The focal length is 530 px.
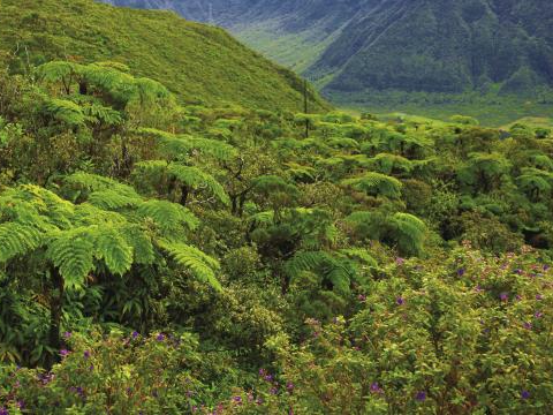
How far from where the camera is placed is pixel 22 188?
731 centimetres

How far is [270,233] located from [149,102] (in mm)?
5092

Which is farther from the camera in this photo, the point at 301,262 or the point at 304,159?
the point at 304,159

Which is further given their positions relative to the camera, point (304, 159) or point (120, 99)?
point (304, 159)

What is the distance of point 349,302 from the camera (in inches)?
394

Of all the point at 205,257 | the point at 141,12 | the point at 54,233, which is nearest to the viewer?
the point at 54,233

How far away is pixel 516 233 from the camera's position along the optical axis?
19489mm

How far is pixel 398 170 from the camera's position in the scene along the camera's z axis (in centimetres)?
2204

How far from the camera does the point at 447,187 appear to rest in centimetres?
2304

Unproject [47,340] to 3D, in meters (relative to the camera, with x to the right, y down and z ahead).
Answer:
(-2.84, 1.66, 6.46)

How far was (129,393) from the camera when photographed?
17.8ft

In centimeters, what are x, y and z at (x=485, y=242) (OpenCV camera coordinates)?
(677, 114, 1784)

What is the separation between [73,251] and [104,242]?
1.37 ft

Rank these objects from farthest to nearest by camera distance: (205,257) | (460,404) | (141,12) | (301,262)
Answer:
(141,12), (301,262), (205,257), (460,404)

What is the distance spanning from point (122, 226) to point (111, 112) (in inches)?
225

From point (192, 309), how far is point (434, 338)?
13.3ft

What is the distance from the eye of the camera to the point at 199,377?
7541mm

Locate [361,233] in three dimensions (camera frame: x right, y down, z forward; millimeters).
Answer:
(2032, 625, 13049)

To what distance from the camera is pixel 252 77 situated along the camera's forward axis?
5686cm

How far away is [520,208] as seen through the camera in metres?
22.6

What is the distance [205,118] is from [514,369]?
21410 mm

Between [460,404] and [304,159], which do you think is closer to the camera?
[460,404]

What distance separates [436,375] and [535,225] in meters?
19.6
